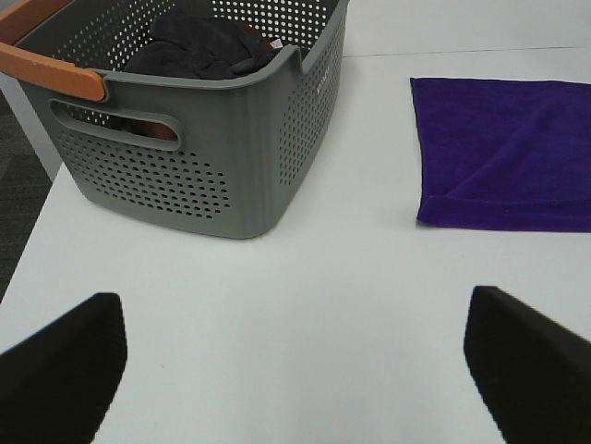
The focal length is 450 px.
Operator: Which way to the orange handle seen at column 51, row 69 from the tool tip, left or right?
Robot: Left, judging by the image.
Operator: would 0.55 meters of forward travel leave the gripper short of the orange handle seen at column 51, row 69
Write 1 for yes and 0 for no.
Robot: 0
